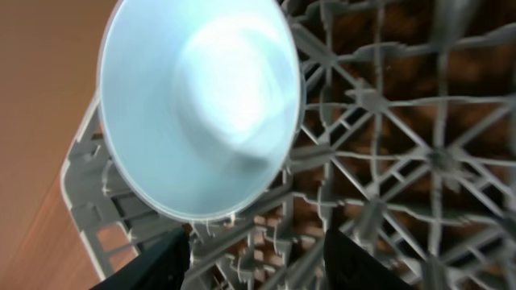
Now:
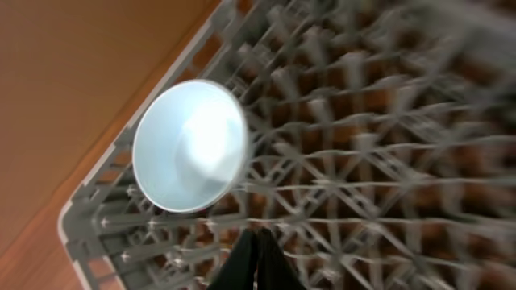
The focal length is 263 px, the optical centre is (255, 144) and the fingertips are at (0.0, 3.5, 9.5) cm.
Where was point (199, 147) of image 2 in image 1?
[216, 92]
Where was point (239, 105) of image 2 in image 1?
[282, 16]
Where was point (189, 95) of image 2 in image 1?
out of view
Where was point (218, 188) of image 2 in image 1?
[256, 171]
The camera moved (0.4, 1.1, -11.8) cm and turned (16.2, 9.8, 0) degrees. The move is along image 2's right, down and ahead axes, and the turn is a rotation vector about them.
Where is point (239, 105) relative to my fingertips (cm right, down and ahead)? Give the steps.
In image 1: (282, 16)
Lens distortion: too large to triangulate
Depth ≈ 21.8 cm
Right of the camera = (x − centre x) × depth / focal length = (239 − 255) × 21.8 / 263 = -1.3 cm
Down from the camera = (y − centre y) × depth / focal length = (105 − 144) × 21.8 / 263 = -3.2 cm
From the fingertips = (right, down, depth) − fingertips = (-1.3, -3.2, 21.8) − (0.0, 3.5, 9.5) = (-1.3, -6.7, 12.3) cm
If I closed now, would that point be between the fingertips? no
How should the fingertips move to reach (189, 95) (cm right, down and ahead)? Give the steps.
In image 1: out of view, so can't triangulate
Depth ≈ 25.0 cm
Right of the camera = (x − centre x) × depth / focal length = (189 − 255) × 25.0 / 263 = -6.3 cm
Down from the camera = (y − centre y) × depth / focal length = (95 − 144) × 25.0 / 263 = -4.7 cm
From the fingertips = (right, down, depth) − fingertips = (-6.3, -4.7, 25.0) − (0.0, 3.5, 9.5) = (-6.3, -8.2, 15.5) cm
If I closed now, would that point be between the fingertips? no
